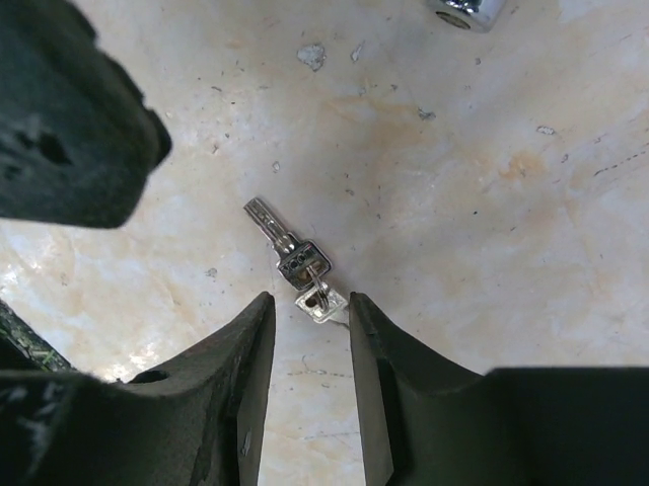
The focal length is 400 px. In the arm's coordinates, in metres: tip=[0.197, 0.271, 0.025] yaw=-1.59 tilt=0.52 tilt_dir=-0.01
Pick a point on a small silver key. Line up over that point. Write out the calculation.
Small silver key: at (302, 260)
Where the gripper would land: (315, 283)
Error right in the image ≈ -0.005 m
Error up in the image ≈ 0.011 m
Image right, in the arm's axes = (cos(yaw), sin(yaw)) = (cos(-1.59), sin(-1.59)) = (-0.019, -1.000)
Image up, in the arm's axes = (-sin(yaw), cos(yaw)) = (1.000, -0.019)
Move = error right * image right + error up * image up = -0.005 * (-0.019, -1.000) + 0.011 * (1.000, -0.019) = (0.011, 0.005) m
New position = tip + move = (0.197, 0.271) + (0.011, 0.005) = (0.208, 0.276) m
Distance to move = sqrt(0.011^2 + 0.005^2) = 0.012 m
Lined up to begin with (within 0.02 m)? 0.012 < 0.02, so yes
